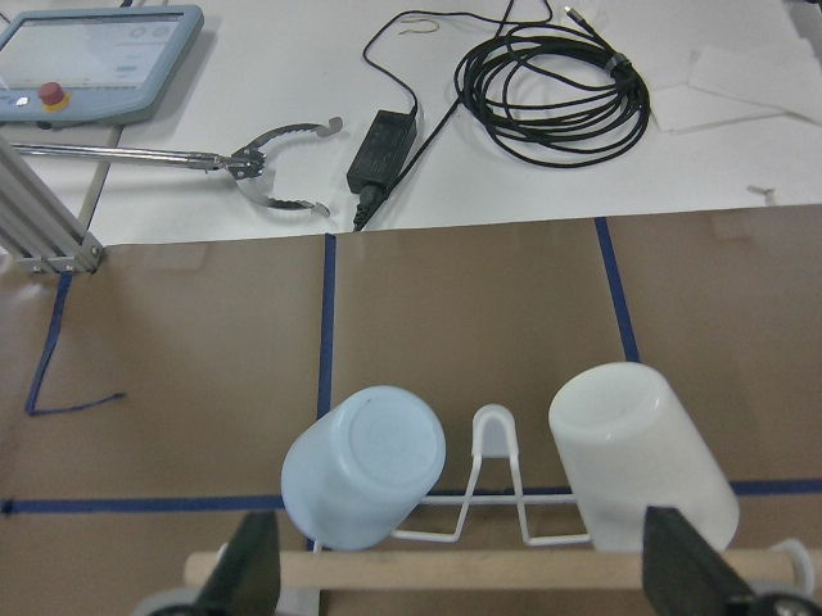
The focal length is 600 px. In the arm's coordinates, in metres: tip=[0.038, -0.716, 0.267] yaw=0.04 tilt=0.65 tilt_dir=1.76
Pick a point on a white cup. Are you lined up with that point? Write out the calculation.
White cup: at (357, 471)
Spot straight below the gripper: (476, 575)
Gap right in the picture ≈ -0.055 m
Gap up in the picture ≈ 0.050 m
Picture right, in the arm's axes = (cos(yaw), sin(yaw)) = (cos(0.04), sin(0.04)) = (0.999, 0.040)
Picture up, in the arm's axes = (-sin(yaw), cos(yaw)) = (-0.040, 0.999)
Move = gap right × picture right + gap up × picture up = -0.055 × (0.999, 0.040) + 0.050 × (-0.040, 0.999) = (-0.057, 0.048) m
New position = tip + move = (0.038, -0.716) + (-0.057, 0.048) = (-0.019, -0.668) m
Distance to move = √((-0.057)² + 0.048²) = 0.075 m
Lined up (within 0.02 m)? 0.075 ≥ 0.02, so no
